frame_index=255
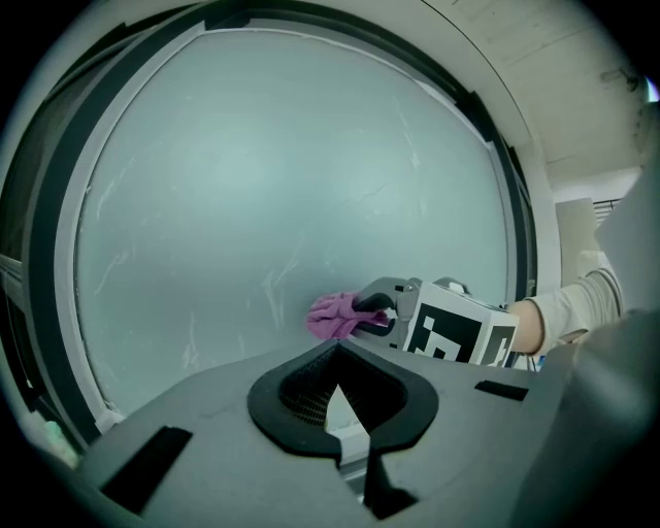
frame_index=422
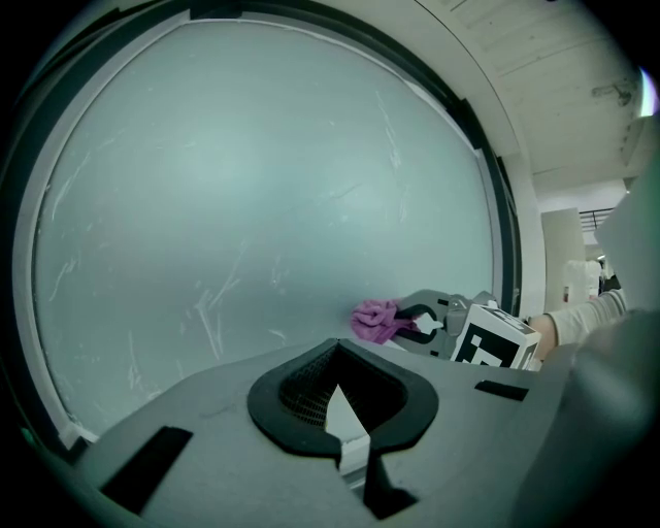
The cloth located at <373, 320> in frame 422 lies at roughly 21.3 centimeters from the camera.
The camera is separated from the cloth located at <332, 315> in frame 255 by 21.0 centimeters.
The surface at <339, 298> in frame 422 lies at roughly 23.3 centimeters from the camera.
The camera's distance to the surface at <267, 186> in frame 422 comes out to 19.3 centimeters.
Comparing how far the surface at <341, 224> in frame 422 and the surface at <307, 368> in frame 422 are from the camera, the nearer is the surface at <307, 368> in frame 422.
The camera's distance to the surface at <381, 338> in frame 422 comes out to 20.8 centimeters.
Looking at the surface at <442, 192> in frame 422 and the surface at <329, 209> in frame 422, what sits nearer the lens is the surface at <329, 209> in frame 422.
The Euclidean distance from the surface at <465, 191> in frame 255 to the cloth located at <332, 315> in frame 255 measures 60.7 centimeters.
